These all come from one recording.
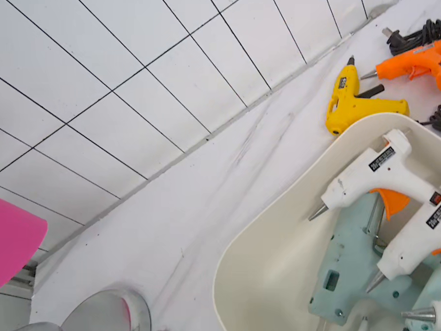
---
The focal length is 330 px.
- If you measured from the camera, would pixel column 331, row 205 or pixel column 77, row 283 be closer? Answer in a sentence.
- Of pixel column 331, row 205 and pixel column 77, row 283, the one in front from the camera's view is pixel column 331, row 205.
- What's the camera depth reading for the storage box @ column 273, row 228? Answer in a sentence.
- The camera depth at the storage box @ column 273, row 228 is 34.4 cm.
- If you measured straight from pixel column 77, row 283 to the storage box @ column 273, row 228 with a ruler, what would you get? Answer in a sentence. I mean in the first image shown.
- The distance of pixel column 77, row 283 from the storage box @ column 273, row 228 is about 34.3 cm.
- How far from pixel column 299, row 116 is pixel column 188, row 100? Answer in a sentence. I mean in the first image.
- Measured in 3D, the distance from pixel column 188, row 100 to pixel column 299, row 116 is 17.9 cm.
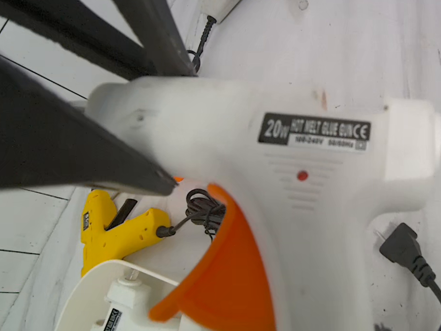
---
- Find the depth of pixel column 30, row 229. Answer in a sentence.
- Pixel column 30, row 229 lies at roughly 52.8 cm from the camera.
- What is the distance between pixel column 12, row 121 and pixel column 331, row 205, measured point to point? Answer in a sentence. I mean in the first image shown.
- The real-world distance between pixel column 12, row 121 and pixel column 331, row 205 is approximately 40.9 cm.
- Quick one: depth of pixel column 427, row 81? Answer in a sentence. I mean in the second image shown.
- Pixel column 427, row 81 appears at a camera distance of 22.9 cm.
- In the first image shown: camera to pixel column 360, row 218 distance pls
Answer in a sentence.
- The estimated depth of pixel column 360, row 218 from the camera is 28.9 cm.
